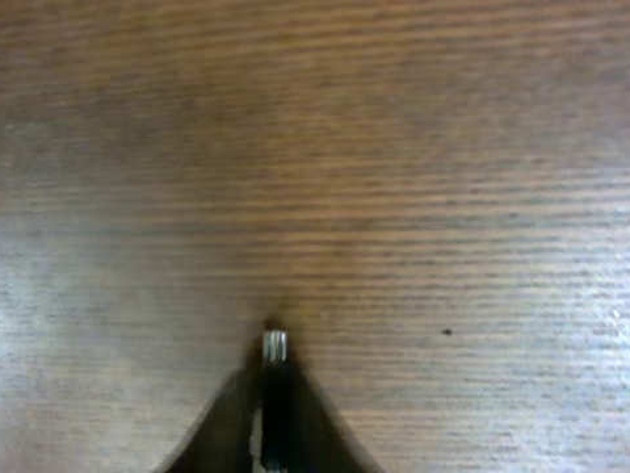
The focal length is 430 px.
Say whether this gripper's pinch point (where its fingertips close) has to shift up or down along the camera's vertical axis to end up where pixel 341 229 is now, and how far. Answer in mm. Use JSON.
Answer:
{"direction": "up", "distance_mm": 36}

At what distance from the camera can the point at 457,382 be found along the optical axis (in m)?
0.093

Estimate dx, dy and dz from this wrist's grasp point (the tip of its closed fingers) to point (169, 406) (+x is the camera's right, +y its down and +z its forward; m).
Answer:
(-0.026, 0.007, 0.006)

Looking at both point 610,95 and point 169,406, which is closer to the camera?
point 610,95

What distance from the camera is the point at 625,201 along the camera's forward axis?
79 mm

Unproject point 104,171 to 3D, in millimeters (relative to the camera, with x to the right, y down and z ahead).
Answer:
(-43, -13, 82)

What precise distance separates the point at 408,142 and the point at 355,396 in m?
0.056

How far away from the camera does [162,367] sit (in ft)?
0.319

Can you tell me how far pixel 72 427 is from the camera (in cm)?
10.6

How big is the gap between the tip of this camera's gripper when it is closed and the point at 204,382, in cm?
1.7

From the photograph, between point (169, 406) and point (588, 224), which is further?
point (169, 406)

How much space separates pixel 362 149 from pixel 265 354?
4.8cm

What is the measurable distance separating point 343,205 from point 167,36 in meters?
0.044

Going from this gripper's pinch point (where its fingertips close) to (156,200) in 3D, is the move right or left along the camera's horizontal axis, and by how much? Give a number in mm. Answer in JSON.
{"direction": "left", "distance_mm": 23}

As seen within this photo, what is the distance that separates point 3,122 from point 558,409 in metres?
0.129

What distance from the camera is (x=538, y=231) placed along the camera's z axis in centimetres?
8.2

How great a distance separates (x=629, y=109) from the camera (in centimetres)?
7.4

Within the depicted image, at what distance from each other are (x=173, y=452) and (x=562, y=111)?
11.3 cm

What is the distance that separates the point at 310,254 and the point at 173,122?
0.037 meters

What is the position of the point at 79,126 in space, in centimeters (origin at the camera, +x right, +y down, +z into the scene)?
(-4.6, -2.2, 7.9)

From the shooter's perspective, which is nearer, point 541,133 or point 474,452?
point 541,133

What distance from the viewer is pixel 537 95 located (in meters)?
0.074

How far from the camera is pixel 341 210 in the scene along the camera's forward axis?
8.2 centimetres

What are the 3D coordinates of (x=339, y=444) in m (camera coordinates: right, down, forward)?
(0.003, 0.030, 0.062)

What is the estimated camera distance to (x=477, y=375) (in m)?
0.092
